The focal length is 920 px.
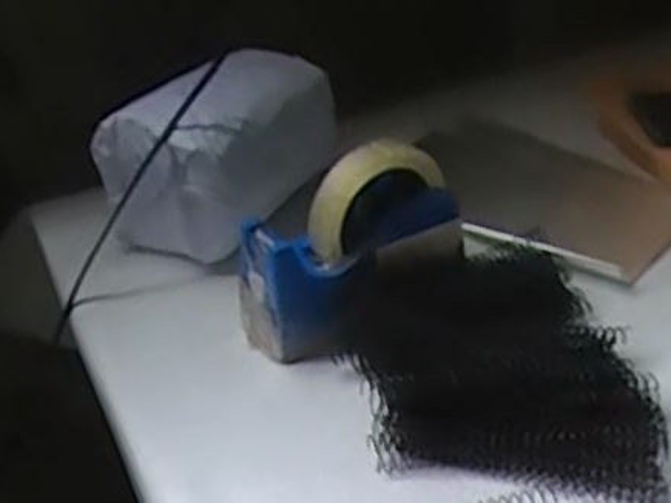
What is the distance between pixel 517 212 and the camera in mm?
879

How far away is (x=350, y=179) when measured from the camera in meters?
0.601

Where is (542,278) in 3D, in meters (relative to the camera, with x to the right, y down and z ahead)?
(0.148, 0.019, 0.656)

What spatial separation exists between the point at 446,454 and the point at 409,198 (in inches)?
7.16

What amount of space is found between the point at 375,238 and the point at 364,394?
0.369ft

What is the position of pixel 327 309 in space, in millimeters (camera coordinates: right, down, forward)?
(-5, 38, 608)

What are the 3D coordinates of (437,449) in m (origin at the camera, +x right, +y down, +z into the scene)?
(0.060, 0.116, 0.539)

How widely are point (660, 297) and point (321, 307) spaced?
250 millimetres

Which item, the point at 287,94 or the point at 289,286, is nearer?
the point at 289,286

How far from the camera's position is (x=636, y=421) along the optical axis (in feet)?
1.758

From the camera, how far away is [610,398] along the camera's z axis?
1.783 ft

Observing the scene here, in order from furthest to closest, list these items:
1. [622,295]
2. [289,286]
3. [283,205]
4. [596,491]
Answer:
[283,205]
[622,295]
[289,286]
[596,491]

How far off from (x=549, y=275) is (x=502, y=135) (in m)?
0.226

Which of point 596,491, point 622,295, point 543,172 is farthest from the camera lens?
point 543,172

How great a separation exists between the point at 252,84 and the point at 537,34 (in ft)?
1.975

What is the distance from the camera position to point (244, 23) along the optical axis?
2.409 feet

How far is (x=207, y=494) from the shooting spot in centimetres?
52.4

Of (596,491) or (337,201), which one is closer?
(596,491)

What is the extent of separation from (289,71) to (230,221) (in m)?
0.150

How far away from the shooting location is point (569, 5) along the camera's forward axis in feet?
3.889

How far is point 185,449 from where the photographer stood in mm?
547

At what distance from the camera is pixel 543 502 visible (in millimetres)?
503
